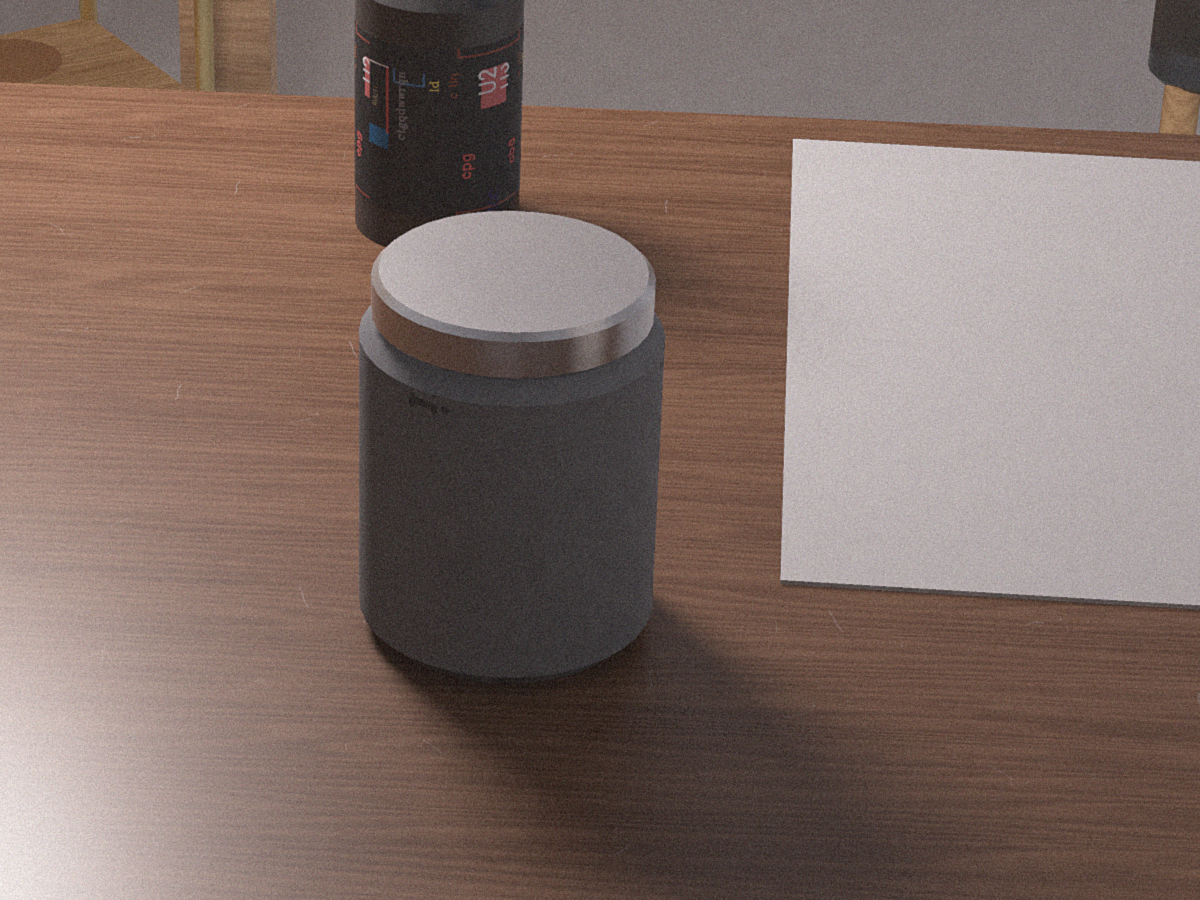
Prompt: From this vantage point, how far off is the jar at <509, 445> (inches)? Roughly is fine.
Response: about 38 inches

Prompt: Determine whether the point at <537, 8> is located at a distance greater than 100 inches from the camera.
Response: yes

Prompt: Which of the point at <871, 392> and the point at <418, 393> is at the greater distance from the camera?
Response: the point at <871, 392>

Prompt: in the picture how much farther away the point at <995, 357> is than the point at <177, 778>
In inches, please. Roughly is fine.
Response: about 9 inches

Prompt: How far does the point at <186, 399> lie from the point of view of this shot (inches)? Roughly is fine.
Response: about 45 inches

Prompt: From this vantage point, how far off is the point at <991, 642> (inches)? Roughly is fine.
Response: about 40 inches

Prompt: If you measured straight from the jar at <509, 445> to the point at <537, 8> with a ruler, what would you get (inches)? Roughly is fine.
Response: about 119 inches

